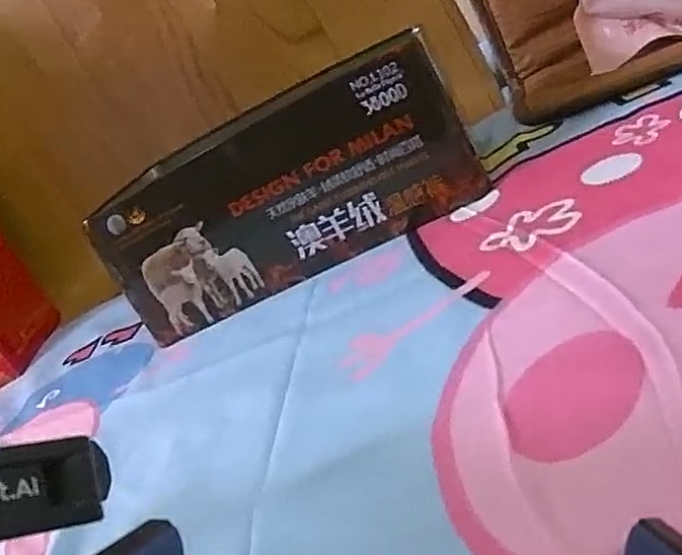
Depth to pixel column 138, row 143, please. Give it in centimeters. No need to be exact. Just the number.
60
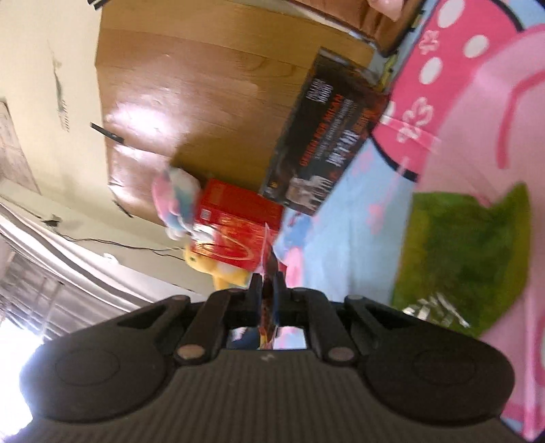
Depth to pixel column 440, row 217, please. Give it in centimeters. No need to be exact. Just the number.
11
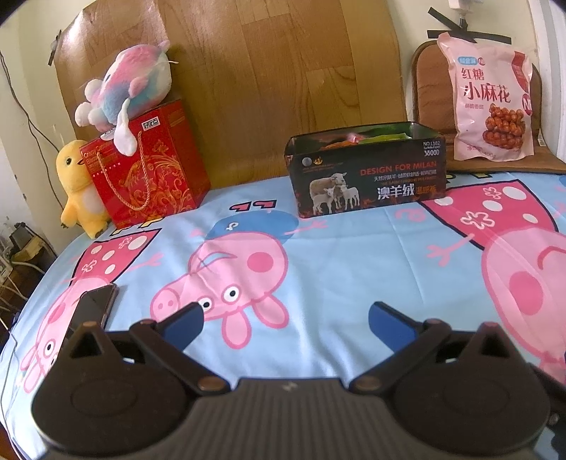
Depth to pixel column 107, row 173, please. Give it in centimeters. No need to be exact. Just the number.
40
